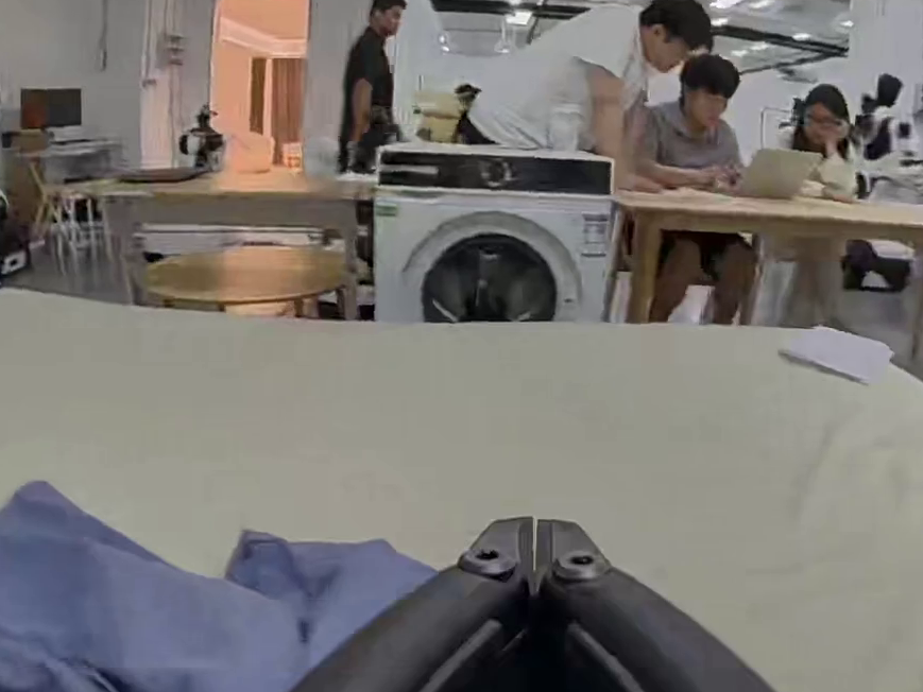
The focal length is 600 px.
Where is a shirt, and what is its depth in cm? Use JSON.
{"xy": [543, 75], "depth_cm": 188.6}
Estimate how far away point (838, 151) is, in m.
2.26
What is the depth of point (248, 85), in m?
6.17
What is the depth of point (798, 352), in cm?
90.6
